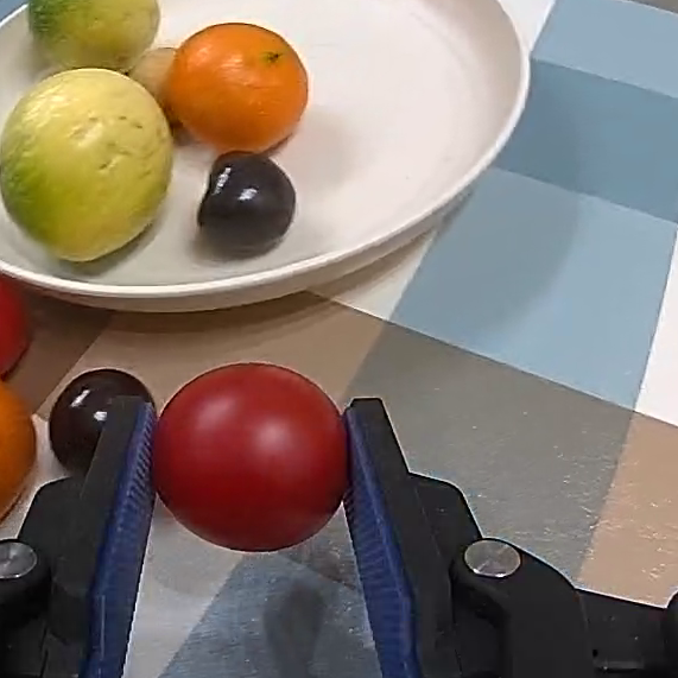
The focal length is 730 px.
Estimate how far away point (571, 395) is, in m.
0.159
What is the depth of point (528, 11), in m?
0.273
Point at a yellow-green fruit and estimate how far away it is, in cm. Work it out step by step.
Pixel: (82, 171)
Edge pixels: (21, 226), (151, 96)
Size in pixels = √((151 − 21)² + (226 − 96)²) = 184 px
True size ≈ 4.9 cm
Distance from the camera = focal length × true size / size in pixels = 730 × 4.9 / 184 = 19.4 cm
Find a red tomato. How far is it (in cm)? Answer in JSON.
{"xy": [247, 444], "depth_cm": 10.9}
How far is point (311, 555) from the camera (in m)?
0.145
